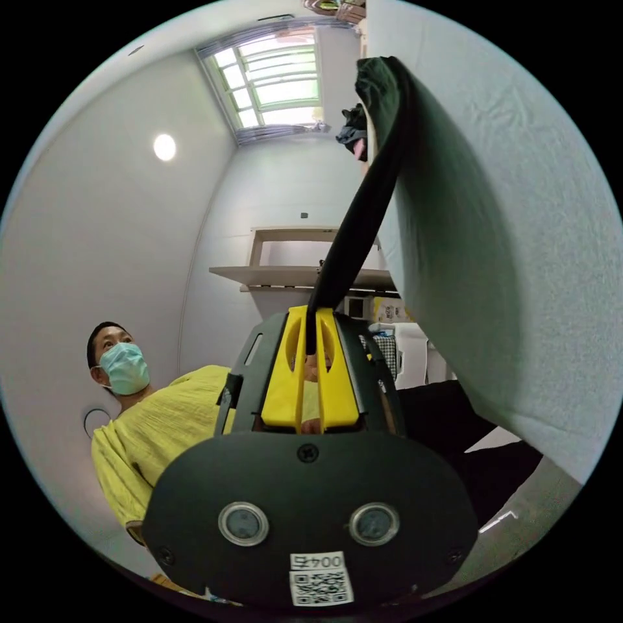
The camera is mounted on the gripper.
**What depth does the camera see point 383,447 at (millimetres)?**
45 mm

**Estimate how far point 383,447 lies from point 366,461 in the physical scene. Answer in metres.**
0.007 m

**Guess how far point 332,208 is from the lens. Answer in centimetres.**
282.4 cm

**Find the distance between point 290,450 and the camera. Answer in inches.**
1.8 in

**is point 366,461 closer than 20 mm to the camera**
no

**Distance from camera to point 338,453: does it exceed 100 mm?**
no

